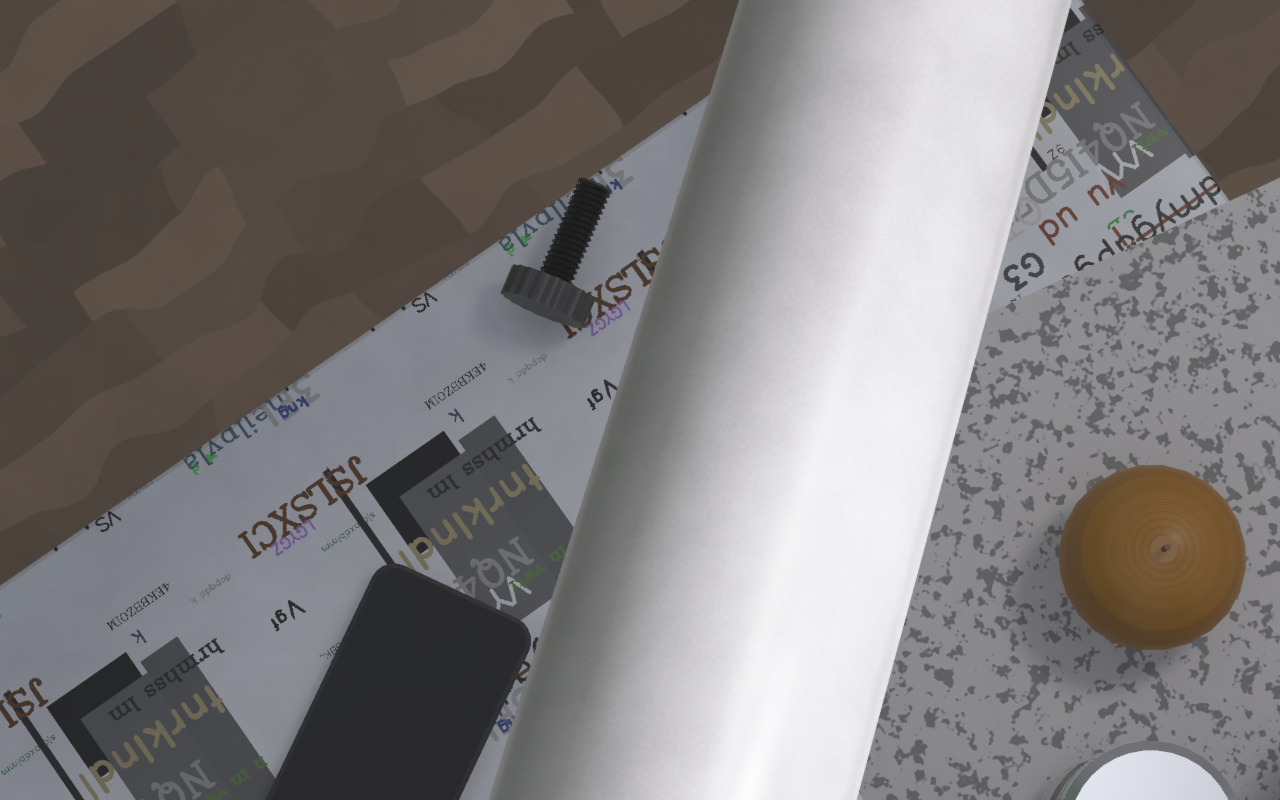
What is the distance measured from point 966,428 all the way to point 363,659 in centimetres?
27.5

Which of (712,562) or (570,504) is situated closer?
(712,562)

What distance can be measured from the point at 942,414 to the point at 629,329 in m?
0.720

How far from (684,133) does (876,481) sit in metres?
0.763

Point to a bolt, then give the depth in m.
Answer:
(562, 263), 1.617 m

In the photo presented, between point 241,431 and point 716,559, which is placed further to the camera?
point 241,431

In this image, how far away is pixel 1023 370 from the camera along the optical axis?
1.635 m

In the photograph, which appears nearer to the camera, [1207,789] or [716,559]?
[716,559]

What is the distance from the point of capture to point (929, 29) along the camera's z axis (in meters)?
0.943

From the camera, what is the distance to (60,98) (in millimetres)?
2338

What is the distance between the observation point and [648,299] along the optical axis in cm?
94.6

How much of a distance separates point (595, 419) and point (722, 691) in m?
0.769

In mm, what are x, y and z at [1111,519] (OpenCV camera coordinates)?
(193, 49, 1562)

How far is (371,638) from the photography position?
1.611m

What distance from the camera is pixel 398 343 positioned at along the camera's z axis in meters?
1.637

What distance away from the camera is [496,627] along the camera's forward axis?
161.2cm

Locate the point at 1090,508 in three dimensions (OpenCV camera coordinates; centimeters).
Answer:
(18.6, 4.5, 157.3)

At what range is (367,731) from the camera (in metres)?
1.605
